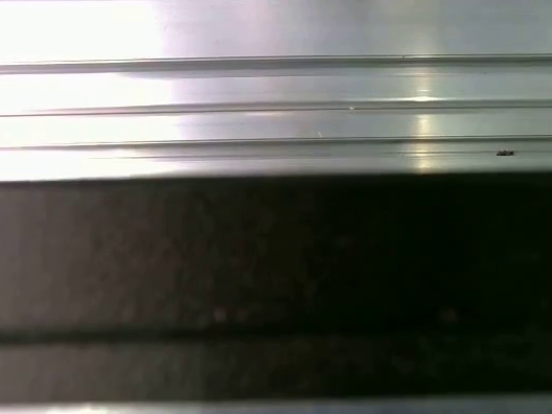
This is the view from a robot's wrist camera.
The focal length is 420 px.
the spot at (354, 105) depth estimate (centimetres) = 20.7
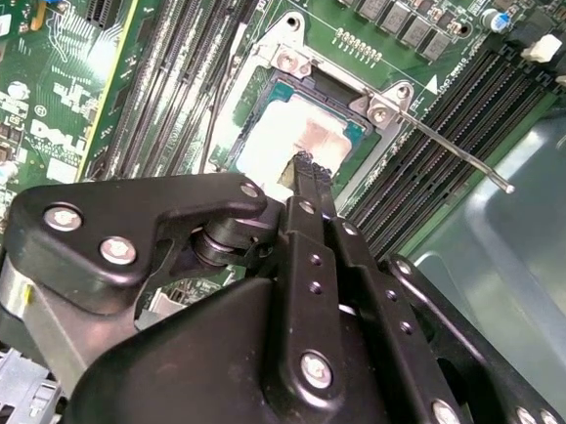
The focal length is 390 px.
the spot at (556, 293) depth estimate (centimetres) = 14.2
